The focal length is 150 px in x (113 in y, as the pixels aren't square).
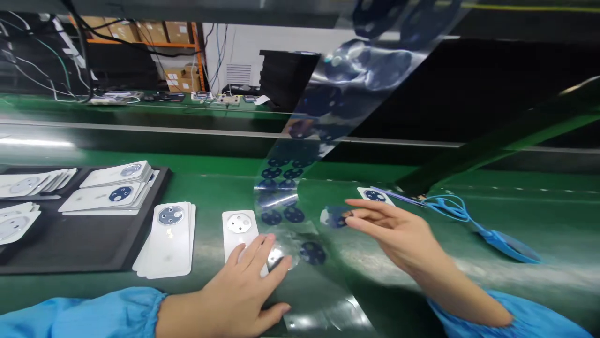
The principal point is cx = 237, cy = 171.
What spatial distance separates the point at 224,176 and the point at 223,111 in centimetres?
65.0

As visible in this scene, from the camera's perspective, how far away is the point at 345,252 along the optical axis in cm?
30.5

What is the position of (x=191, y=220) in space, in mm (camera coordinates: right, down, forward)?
(-103, 144, 332)

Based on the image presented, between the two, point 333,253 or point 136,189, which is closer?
point 333,253

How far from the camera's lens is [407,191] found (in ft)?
1.43

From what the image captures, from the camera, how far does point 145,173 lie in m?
0.38

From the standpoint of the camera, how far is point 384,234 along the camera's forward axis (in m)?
0.20

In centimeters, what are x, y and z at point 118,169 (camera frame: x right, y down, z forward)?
(-31.4, -0.8, 39.3)

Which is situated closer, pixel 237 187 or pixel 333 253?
pixel 333 253

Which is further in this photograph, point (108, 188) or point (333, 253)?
point (108, 188)

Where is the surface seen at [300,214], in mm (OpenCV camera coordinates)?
(153, 137, 365)

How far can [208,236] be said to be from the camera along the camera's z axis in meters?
0.31

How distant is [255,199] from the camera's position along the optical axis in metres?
0.38

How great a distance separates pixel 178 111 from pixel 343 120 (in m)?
0.84

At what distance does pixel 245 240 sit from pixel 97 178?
16.74 inches

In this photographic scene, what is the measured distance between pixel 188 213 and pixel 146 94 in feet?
3.64

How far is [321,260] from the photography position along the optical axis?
0.958 feet

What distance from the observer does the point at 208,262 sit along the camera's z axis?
0.28 m

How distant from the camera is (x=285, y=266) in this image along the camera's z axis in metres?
0.26

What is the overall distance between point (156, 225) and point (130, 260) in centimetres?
8.0

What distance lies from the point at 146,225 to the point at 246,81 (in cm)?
263.3
